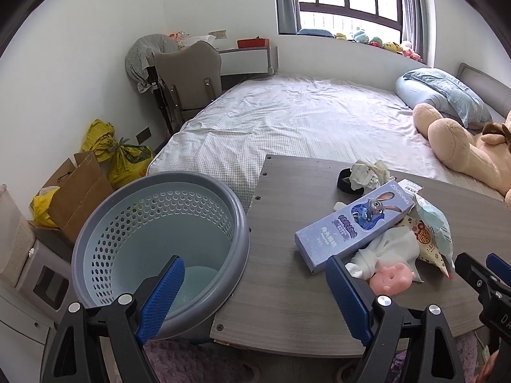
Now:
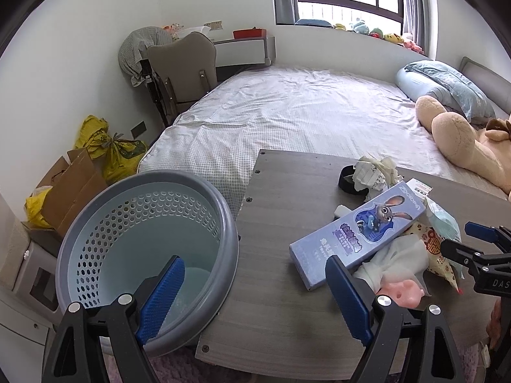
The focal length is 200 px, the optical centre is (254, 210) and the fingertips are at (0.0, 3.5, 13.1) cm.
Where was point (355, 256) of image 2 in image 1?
[351, 242]
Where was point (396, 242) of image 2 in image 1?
[388, 232]
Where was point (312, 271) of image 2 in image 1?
[315, 254]
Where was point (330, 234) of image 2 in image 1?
[330, 223]
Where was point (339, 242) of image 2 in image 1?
[337, 230]
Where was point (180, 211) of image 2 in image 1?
[192, 209]
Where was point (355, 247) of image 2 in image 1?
[351, 234]
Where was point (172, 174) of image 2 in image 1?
[188, 174]
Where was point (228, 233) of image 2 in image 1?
[240, 225]
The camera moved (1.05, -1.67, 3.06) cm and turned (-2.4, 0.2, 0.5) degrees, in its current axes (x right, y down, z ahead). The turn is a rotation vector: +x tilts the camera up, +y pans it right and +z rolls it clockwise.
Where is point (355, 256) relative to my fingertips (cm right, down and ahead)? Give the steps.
In image 1: (351, 242)
Lens distortion: too large to triangulate
Depth ≈ 15.3 cm
Right of the camera ≈ 8.7 cm
Down from the camera ≈ 4.0 cm
From the fingertips = (right, down, depth) - fingertips = (8.7, 4.0, 15.3) - (0.0, 3.5, 13.1) = (8.7, 0.5, 2.2) cm
If I closed now, would that point be between the fingertips? no
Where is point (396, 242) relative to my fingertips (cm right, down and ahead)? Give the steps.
In image 1: (388, 232)
Lens distortion: too large to triangulate
Depth ≈ 16.8 cm
Right of the camera ≈ 14.8 cm
Down from the camera ≈ 3.4 cm
From the fingertips = (right, down, depth) - fingertips = (14.8, 3.4, 16.8) - (0.0, 3.5, 13.1) = (14.8, -0.1, 3.7) cm
If I closed now, would that point be between the fingertips? no
